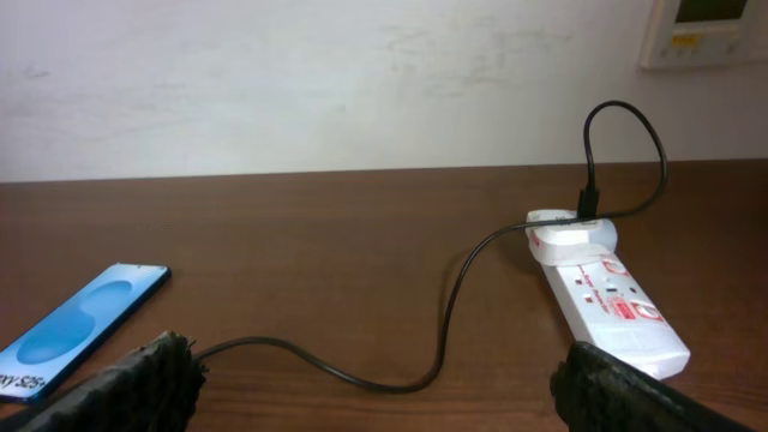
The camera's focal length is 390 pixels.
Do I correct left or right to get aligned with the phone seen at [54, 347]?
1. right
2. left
2
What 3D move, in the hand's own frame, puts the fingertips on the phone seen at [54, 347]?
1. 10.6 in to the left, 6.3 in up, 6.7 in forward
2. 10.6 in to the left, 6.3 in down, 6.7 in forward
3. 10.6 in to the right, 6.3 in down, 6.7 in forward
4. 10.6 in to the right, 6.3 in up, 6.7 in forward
2
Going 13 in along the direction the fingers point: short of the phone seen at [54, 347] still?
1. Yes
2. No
2
